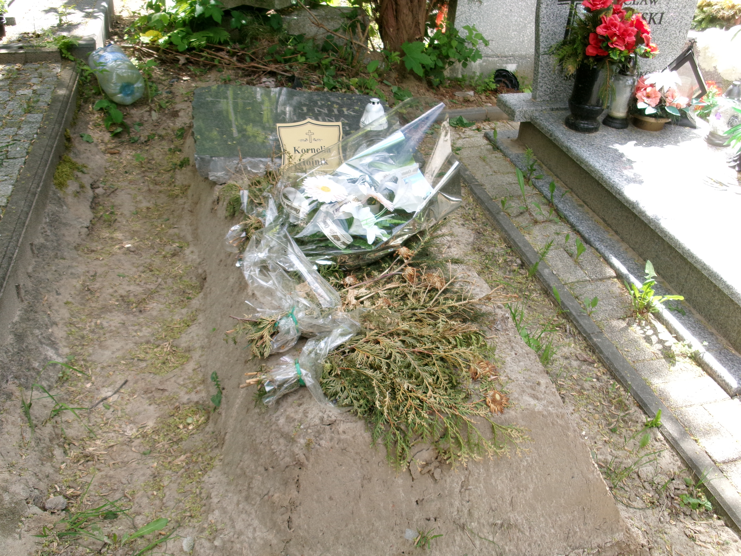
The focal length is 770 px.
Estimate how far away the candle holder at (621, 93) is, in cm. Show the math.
Opposite edges: (631, 57), (617, 128)
Physical size: about 27.5 cm
Size in the image = sqrt((631 - 617)^2 + (128 - 57)^2) = 72 px
Distance = focal length * physical size / size in the image = 770 * 27.5 / 72 = 294.1 cm
